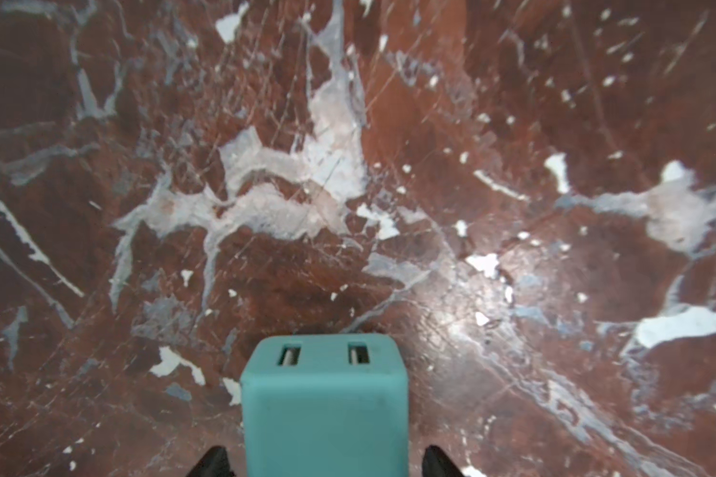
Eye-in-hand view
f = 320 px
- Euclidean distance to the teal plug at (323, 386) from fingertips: 35 millimetres
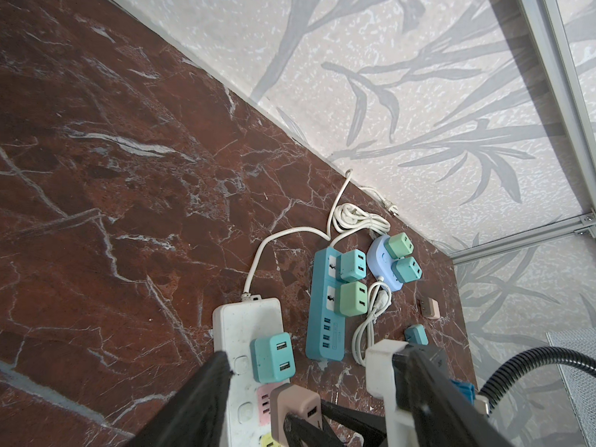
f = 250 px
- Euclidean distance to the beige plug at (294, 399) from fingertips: 165 millimetres
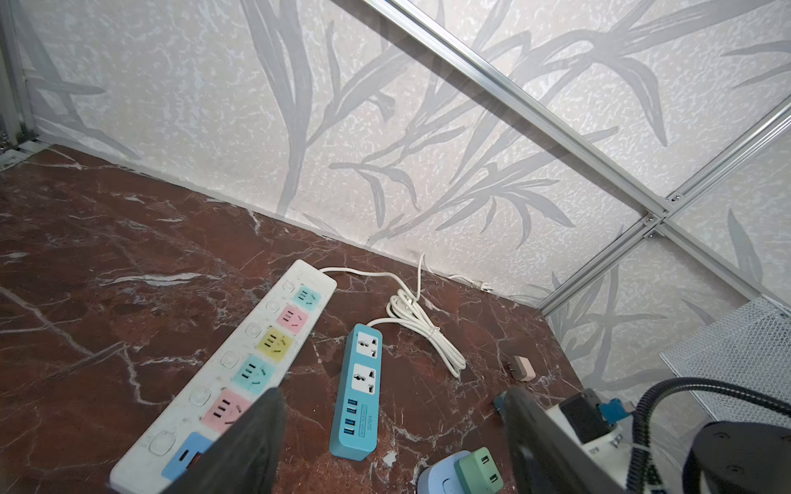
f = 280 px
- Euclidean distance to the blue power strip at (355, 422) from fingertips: 291 millimetres
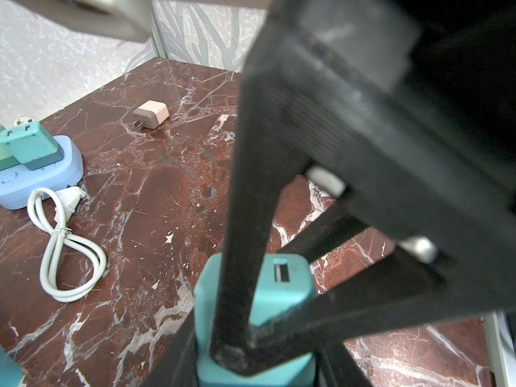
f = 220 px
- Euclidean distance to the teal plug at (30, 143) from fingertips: 348 millimetres
